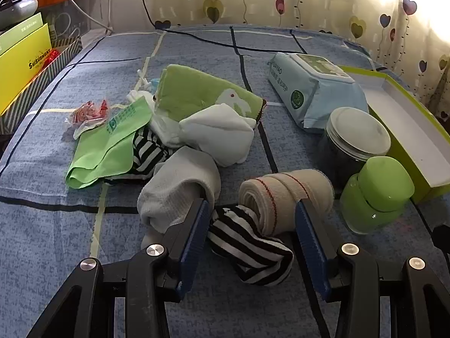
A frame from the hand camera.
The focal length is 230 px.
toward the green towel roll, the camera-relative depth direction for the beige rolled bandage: farther
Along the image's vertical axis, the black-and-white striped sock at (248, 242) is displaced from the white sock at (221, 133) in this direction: down.
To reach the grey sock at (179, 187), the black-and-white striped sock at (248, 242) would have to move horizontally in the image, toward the left.
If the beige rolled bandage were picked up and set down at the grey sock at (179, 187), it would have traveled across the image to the left.
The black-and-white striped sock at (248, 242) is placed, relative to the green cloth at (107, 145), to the right in this shot.
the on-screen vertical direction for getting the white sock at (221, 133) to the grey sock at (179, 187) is down
